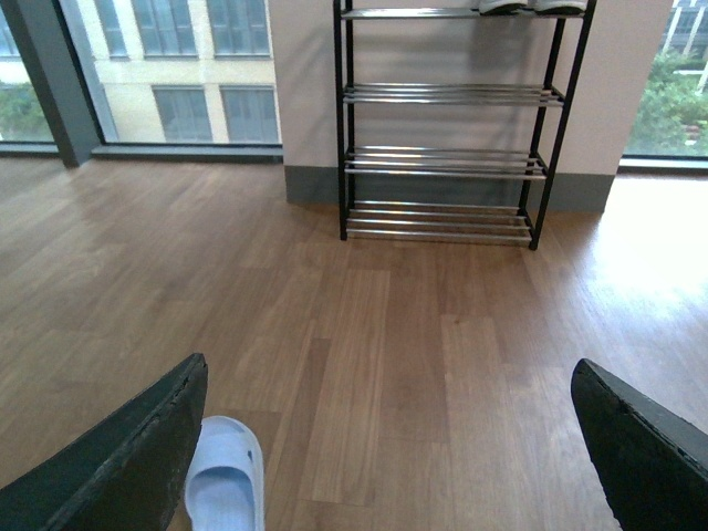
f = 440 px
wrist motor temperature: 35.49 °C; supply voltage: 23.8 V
Give the depth of the spot at (314, 417) relative to the camera. Roughly is fine. Say it as you would aloud.
Answer:
sixty-nine centimetres
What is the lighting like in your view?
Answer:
Daylight, with bright glare at right
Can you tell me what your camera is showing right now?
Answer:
A pale slide sandal lies on a wooden floor between two dark gripper fingers, with a metal shoe rack and large windows in the background.
What's the range from the camera to the spot at (357, 409)? Roughly is fine. Say it as you would aloud.
Answer:
seventy centimetres
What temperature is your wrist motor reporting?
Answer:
35.49 °C
Tell me: the spot at (71, 216) or the spot at (451, 511), which is nearer the camera?
Answer:
the spot at (451, 511)
Checking: how far is the slide at (226, 475) from my camera right now? Roughly is fine. Say it as you would aloud.
Answer:
fifty-eight centimetres
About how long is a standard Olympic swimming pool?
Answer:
50 metres
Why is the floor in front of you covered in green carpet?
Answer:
The floor isn't green carpet; it is brown wood-look planks.
